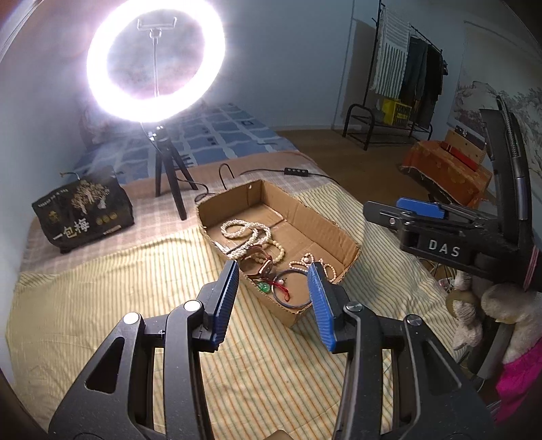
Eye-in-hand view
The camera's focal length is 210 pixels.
**Question:** Can you tell how much farther the camera is from point 128,76 than from point 340,306?
**Answer:** About 6.5 inches.

**Question:** Can you tell how much farther the camera is from point 169,200 than from point 332,274?
**Answer:** About 5.2 inches.

**Question:** Can you tell how much farther the camera is from point 340,103 than from point 382,51?
**Answer:** About 28.0 inches.

**Question:** What distance is point 269,116 from the camera at?
**Answer:** About 69.9 inches.

**Question:** If you stretched a string from point 382,51 straight to point 332,274, how long would it be?
**Answer:** About 79.2 inches.

**Question:** What's the 3D distance point 340,306 to point 128,76?
**Answer:** About 17.1 inches.

**Question:** Please estimate how far point 340,103 lies from point 269,116.
**Answer:** About 33.5 inches.

